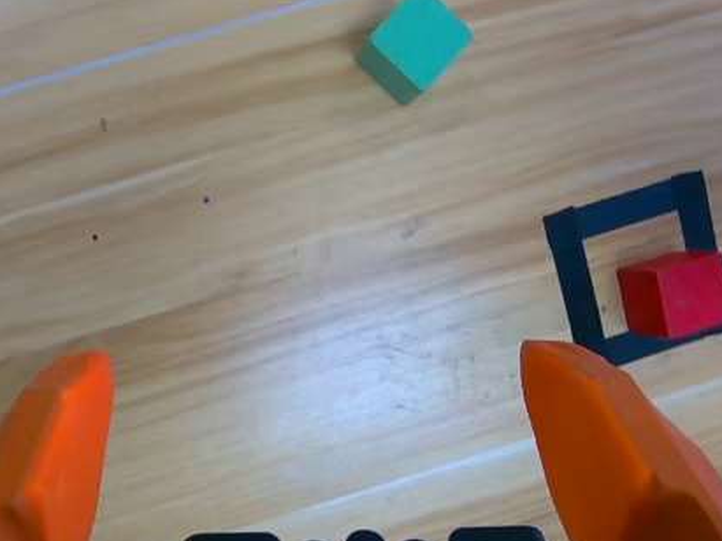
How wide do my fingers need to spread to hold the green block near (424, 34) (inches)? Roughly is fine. Around 2 inches
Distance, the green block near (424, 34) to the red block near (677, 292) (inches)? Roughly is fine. Around 8 inches
